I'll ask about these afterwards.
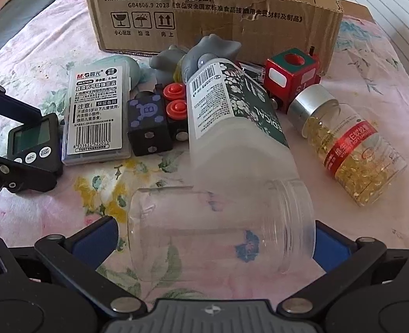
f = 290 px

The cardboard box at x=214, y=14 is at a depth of 24 cm.
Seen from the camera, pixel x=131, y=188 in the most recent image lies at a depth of 20 cm.
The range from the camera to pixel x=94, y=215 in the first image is 19 cm.
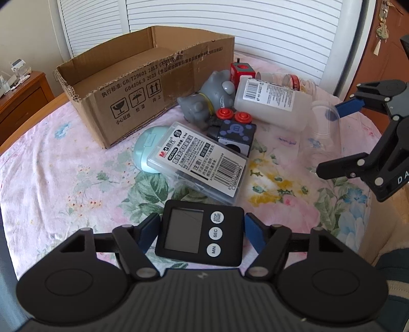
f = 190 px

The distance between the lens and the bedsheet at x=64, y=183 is 18 cm.
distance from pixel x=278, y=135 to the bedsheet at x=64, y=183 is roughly 27 cm
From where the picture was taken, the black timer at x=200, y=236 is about 14 cm away.
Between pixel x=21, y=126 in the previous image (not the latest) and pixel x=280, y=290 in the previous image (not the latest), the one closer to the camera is pixel x=280, y=290 in the previous image (not the latest).
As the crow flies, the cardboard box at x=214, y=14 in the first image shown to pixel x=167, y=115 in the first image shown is 11 cm.
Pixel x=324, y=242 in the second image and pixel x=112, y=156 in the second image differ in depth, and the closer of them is pixel x=324, y=242 in the second image.
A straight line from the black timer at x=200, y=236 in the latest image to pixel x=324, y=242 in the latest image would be 9 cm long.
